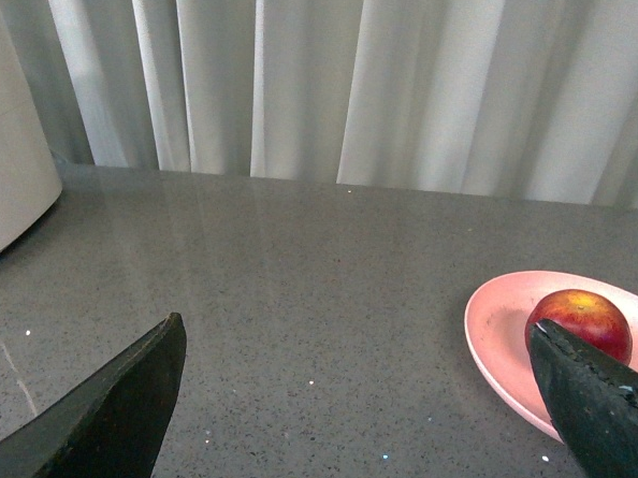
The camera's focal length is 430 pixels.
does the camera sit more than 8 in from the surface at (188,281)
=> Yes
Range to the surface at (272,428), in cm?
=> It's 34.5 cm away.
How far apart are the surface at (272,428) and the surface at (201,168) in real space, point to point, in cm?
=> ~52.9 cm
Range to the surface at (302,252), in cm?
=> Roughly 56.3 cm from the viewpoint.
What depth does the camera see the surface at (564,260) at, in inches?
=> Somewhere near 21.8 in.
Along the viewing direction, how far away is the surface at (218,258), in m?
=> I'd say 0.553 m.
